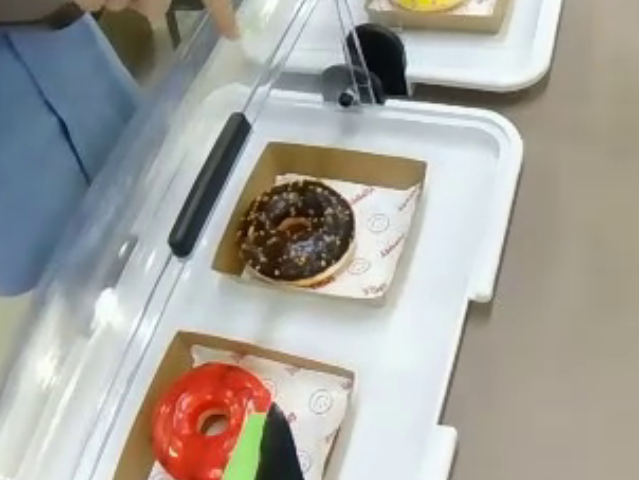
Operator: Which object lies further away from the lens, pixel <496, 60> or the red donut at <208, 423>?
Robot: Pixel <496, 60>
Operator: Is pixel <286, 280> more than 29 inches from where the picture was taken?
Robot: No
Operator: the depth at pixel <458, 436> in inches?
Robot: About 20.0 inches
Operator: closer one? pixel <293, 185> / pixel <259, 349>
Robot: Pixel <259, 349>
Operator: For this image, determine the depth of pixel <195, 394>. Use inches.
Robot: About 20.0 inches
